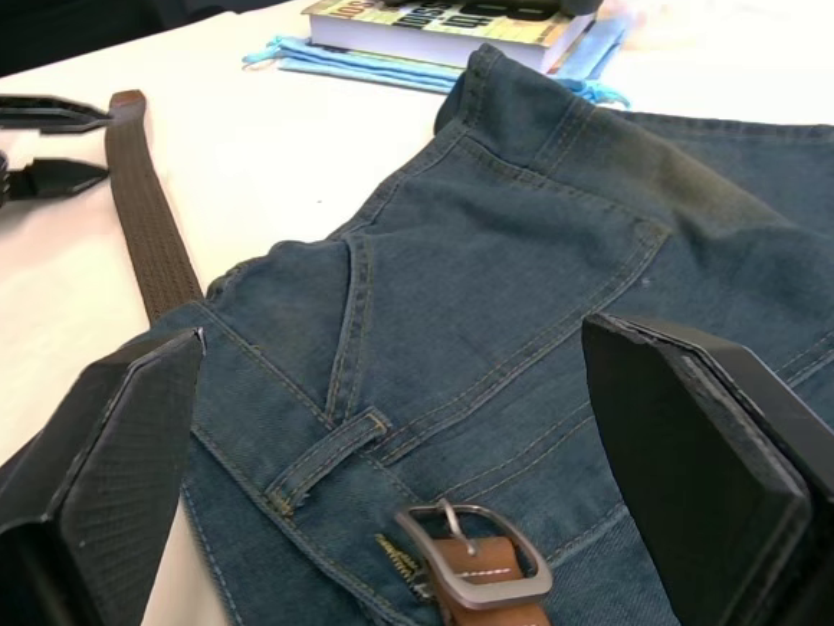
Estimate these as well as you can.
Check whether the camera can see a buckle.
Answer:
Yes
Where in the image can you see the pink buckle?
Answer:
Not visible
